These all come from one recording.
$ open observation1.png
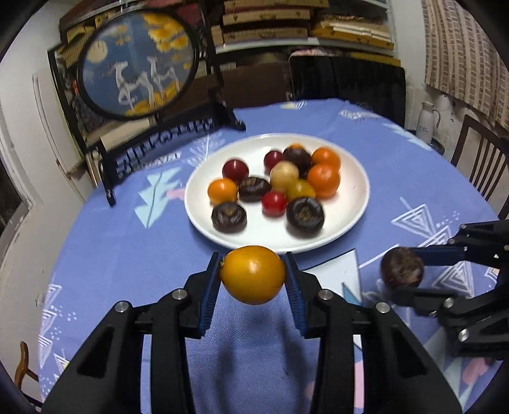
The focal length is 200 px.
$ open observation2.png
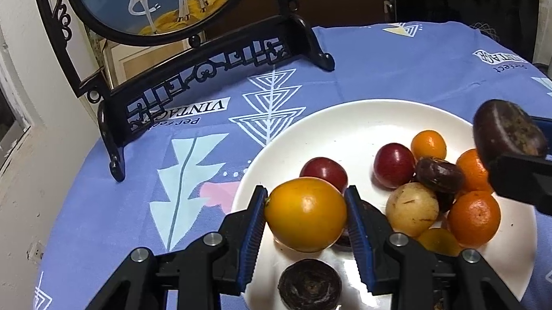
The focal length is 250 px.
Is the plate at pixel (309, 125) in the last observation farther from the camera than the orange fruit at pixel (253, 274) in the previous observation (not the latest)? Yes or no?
Yes.
